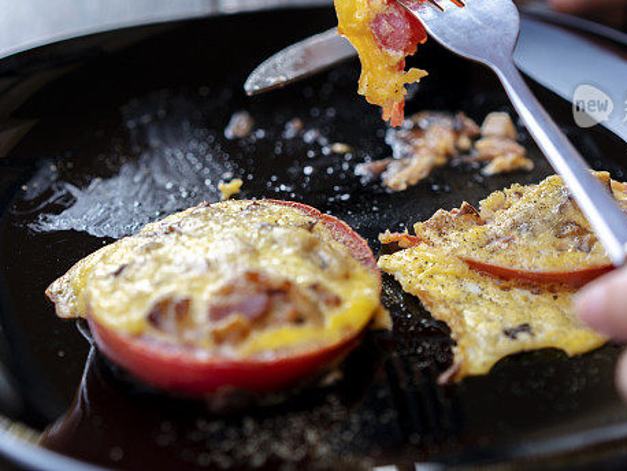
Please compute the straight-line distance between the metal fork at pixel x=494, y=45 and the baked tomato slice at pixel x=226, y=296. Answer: About 10.9 cm.
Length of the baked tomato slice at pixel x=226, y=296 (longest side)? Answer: About 7.8 cm.
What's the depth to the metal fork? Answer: About 43.7 cm.
